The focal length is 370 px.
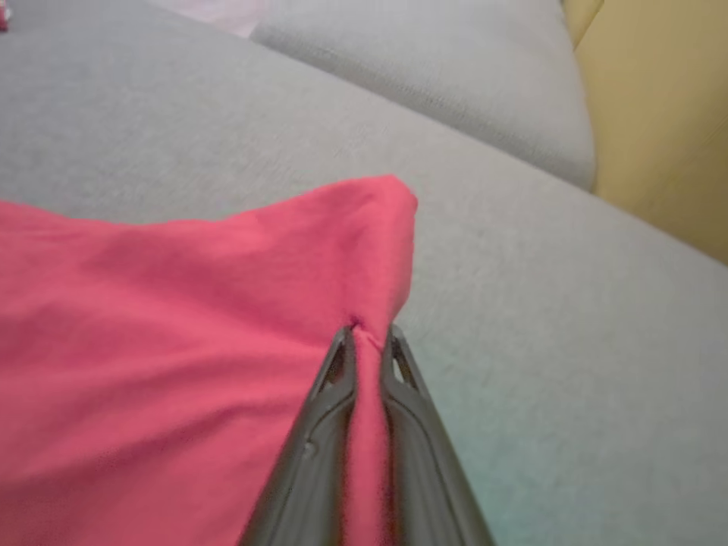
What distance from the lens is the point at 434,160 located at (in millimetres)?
340

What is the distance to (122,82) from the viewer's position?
278mm

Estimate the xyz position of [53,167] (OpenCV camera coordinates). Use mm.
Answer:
(-172, -58, 201)

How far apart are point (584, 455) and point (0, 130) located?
36.6 centimetres

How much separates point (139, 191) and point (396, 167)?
0.617ft

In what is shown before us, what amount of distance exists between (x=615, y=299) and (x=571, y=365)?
0.308ft

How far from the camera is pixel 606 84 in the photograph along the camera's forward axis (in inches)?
23.83

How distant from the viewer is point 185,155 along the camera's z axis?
9.42 inches

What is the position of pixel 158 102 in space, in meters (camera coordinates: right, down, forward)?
(-0.152, -0.126, 0.272)

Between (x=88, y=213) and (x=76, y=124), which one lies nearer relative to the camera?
(x=88, y=213)

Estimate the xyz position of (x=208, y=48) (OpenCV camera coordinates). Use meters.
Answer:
(-0.157, -0.227, 0.373)

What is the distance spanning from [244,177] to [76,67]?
0.568ft

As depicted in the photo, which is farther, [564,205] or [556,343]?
[564,205]

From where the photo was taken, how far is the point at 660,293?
306mm

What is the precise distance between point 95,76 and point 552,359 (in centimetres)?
37.3

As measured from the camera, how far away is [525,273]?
0.27 metres

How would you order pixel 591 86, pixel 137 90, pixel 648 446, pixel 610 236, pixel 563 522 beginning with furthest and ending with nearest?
pixel 591 86, pixel 610 236, pixel 137 90, pixel 648 446, pixel 563 522

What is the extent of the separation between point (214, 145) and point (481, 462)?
0.25 m

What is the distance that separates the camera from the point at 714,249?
0.45 metres

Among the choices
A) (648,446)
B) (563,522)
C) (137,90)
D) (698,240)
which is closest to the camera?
(563,522)

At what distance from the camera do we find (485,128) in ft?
1.77

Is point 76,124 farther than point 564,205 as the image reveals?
No

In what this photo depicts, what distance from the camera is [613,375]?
22.4 centimetres
